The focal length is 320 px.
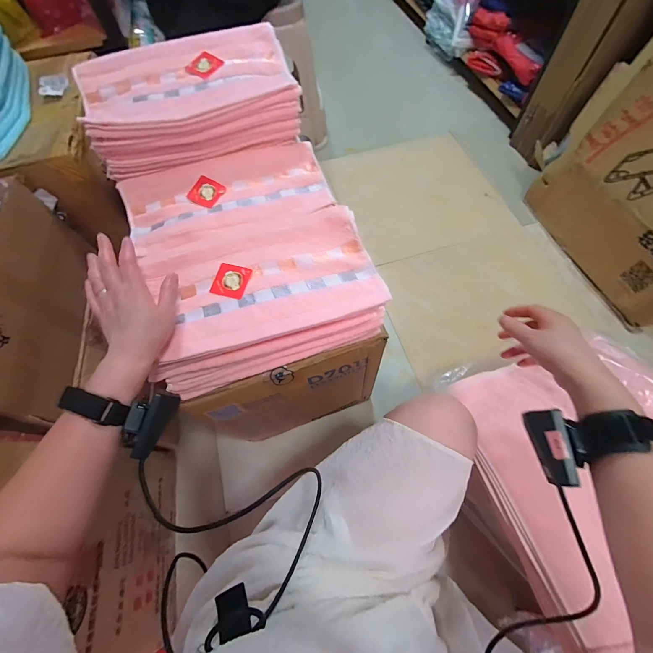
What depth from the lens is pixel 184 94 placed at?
51.9 centimetres

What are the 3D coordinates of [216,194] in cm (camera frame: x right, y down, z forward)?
(-18.8, -22.7, 54.1)

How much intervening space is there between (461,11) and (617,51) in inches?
35.56

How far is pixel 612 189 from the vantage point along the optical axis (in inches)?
37.41

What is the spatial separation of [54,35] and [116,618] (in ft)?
4.281

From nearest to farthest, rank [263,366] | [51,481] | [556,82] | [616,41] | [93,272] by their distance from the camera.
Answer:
1. [51,481]
2. [93,272]
3. [263,366]
4. [616,41]
5. [556,82]

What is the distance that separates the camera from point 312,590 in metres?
0.353

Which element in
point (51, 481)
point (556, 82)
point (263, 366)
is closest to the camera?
point (51, 481)

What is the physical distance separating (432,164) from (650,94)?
0.610 metres

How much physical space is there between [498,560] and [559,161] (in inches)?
48.20

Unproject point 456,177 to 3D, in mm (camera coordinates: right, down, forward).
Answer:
(511, -584, 1241)

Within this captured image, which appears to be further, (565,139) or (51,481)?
(565,139)

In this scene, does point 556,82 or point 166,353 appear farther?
point 556,82

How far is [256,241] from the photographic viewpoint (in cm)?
47.9

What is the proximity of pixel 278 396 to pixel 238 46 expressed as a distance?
0.616 m

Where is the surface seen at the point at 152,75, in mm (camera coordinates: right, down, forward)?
(-293, -422, 532)

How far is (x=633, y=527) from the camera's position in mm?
249

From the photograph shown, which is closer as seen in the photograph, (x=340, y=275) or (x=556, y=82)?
(x=340, y=275)

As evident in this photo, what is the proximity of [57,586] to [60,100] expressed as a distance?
865 mm

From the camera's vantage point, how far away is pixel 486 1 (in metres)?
1.408

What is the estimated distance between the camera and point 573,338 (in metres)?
0.336

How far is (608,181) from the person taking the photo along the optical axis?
0.953 meters

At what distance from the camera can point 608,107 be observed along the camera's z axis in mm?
923
